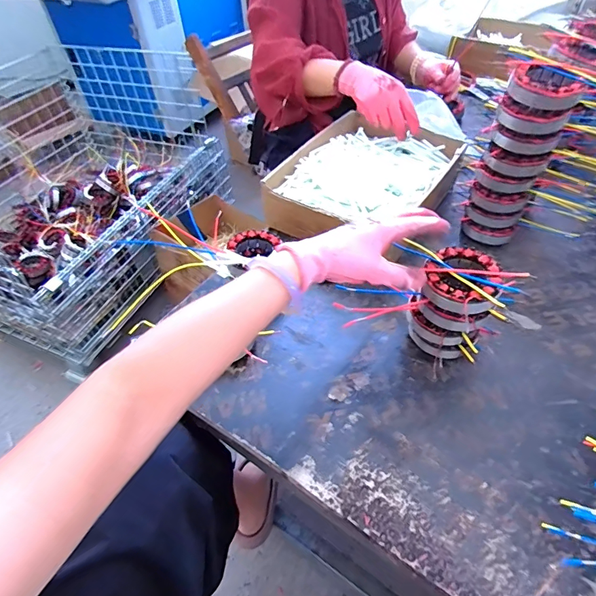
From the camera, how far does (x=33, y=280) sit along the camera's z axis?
3.867 ft

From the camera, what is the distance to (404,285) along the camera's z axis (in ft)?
1.369

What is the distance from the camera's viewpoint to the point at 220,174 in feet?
4.708

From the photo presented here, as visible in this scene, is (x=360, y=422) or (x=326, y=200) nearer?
(x=360, y=422)

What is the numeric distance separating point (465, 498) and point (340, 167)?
52.0 centimetres

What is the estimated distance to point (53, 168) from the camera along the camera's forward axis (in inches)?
61.21

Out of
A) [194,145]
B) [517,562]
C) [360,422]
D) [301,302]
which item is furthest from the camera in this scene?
[194,145]

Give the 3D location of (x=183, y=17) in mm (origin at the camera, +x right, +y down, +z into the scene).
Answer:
(-492, -1208, 1751)

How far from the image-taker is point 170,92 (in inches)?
63.81

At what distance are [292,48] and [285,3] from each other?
140 mm

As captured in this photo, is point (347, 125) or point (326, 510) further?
point (347, 125)

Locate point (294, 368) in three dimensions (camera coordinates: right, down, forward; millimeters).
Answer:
(-4, 91, 529)

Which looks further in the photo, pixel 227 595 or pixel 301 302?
pixel 227 595

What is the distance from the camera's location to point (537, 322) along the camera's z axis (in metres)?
0.565

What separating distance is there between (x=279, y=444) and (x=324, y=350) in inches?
5.45

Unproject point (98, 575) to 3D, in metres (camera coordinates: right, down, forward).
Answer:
(-0.179, 0.249, 0.365)

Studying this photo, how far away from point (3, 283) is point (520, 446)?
1.207m

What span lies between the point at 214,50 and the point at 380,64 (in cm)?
47.6

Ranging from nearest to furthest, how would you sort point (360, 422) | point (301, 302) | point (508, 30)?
point (360, 422)
point (301, 302)
point (508, 30)

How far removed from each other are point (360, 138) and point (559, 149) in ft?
1.084

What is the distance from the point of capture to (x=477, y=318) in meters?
0.456

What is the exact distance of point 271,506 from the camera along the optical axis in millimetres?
752

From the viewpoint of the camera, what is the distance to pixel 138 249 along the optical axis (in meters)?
1.158
